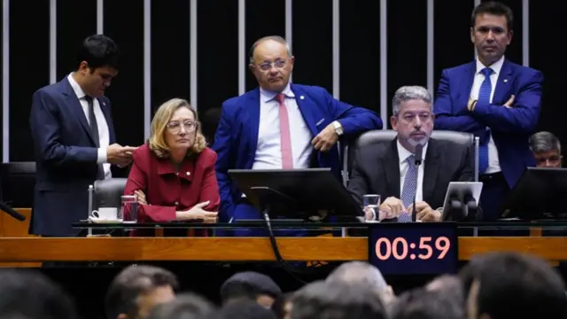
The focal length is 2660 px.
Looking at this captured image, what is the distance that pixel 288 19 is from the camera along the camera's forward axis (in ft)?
59.4

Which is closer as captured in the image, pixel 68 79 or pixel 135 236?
pixel 135 236

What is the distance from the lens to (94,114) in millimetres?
14762

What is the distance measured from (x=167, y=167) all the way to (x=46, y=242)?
1.69 meters

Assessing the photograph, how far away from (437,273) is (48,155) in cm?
352

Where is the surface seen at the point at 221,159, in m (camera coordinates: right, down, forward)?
(-0.33, 0.00, 14.48)

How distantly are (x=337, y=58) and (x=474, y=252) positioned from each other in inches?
263

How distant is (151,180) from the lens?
13354mm

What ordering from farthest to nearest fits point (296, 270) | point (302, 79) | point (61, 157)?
1. point (302, 79)
2. point (61, 157)
3. point (296, 270)

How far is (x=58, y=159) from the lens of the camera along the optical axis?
14.1 metres

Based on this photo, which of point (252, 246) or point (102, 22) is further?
point (102, 22)

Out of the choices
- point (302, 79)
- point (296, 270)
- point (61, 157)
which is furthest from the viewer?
point (302, 79)

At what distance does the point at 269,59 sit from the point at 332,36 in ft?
12.3

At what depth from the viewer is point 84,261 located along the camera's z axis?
12358mm

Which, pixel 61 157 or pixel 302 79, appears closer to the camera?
pixel 61 157

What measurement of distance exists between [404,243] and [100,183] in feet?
9.49

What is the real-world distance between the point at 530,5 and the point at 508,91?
3344 mm

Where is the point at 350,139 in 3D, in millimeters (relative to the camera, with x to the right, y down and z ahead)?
(359, -107, 14290)

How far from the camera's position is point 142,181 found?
1334 centimetres

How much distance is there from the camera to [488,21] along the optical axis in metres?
14.7

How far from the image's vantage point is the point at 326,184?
11489 millimetres

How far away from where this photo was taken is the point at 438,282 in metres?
7.84

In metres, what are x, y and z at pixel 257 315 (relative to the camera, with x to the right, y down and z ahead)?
(-0.06, 0.36, 6.15)
